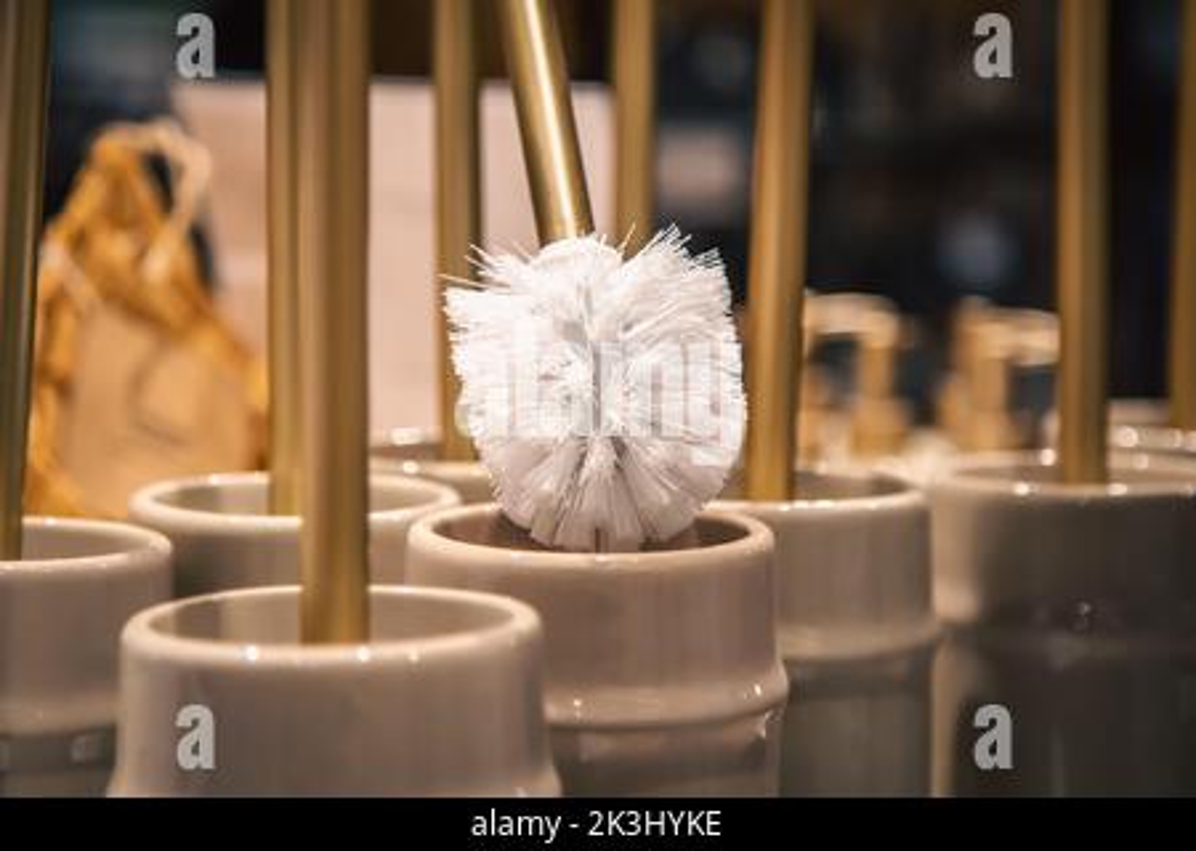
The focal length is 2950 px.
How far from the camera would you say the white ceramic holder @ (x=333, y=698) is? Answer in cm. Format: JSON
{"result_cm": 66.7}
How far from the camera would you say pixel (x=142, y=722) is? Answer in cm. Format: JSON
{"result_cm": 68.0}
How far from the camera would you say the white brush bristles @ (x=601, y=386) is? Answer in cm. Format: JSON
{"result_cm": 74.9}
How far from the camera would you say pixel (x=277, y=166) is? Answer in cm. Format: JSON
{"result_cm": 88.7}
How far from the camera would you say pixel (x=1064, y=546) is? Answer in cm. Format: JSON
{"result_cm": 90.0}
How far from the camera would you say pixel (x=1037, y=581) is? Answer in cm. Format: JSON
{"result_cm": 90.4}
